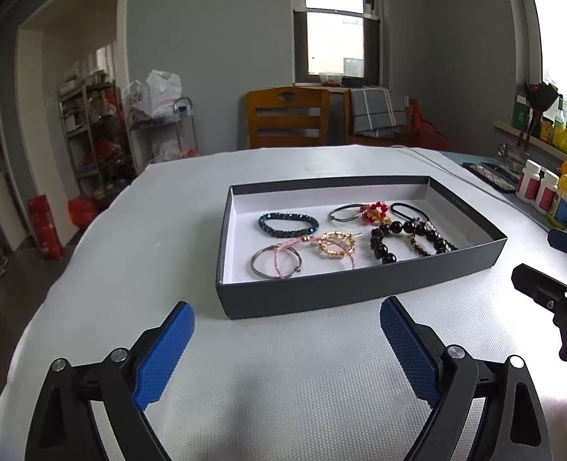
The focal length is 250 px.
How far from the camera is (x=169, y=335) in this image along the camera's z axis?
0.080 m

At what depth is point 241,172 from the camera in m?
0.448

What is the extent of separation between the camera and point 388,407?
115mm

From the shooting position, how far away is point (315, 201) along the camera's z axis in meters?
0.319

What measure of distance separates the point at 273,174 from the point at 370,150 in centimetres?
28.2

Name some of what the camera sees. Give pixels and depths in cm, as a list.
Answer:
- shallow box (352, 289): 17.8 cm

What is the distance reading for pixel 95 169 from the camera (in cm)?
175.0

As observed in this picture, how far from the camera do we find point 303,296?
6.84 inches

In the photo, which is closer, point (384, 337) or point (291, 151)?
point (384, 337)

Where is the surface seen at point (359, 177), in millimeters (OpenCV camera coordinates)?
(101, -70, 312)

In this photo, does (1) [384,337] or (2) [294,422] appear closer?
(2) [294,422]

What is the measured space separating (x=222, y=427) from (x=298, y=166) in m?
0.430

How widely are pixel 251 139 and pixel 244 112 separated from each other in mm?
157

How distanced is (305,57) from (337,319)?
54.33 inches

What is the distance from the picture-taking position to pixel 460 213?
0.261 metres

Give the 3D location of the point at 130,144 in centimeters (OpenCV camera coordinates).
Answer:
(-83.3, -47.1, 110.3)

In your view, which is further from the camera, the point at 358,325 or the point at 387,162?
the point at 387,162

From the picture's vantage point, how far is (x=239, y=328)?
0.578 feet
